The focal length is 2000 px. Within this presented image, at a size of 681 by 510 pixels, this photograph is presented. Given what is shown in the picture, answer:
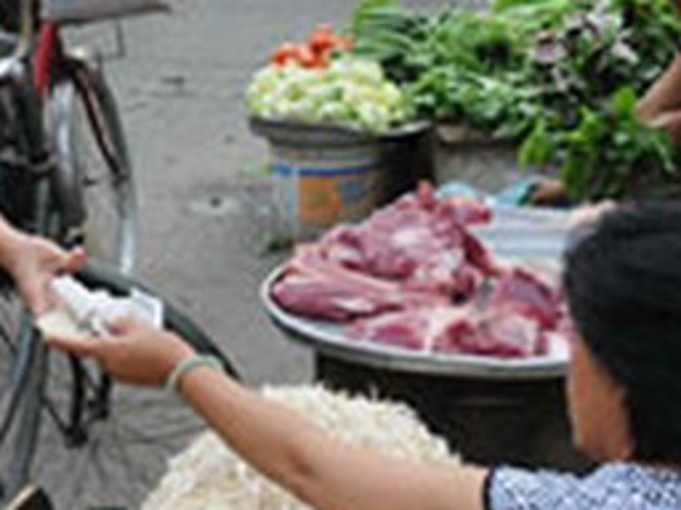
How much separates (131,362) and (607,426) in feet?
2.49

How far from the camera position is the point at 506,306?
15.6ft

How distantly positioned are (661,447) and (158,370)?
0.78 m

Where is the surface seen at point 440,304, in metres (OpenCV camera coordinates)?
(0.23, 0.12, 4.83)

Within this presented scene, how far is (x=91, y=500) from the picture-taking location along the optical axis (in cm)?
520

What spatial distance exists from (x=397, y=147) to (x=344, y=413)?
3.09 meters

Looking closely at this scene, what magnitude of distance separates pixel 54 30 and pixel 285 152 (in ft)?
3.60

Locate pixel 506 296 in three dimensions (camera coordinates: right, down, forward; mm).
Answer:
(387, 98, 4801)

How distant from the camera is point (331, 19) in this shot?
12525mm

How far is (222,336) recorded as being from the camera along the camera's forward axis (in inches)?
267

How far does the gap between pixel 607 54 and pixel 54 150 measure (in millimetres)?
2037

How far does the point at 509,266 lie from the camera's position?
5011 mm

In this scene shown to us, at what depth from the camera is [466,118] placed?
6.76m

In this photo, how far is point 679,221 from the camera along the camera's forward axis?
94.3 inches

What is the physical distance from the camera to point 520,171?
6.58 meters

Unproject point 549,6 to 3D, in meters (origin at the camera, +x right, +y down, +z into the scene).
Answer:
(0.76, -0.91, 7.55)

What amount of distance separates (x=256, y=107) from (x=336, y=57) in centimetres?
47

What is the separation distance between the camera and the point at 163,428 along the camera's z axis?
223 inches
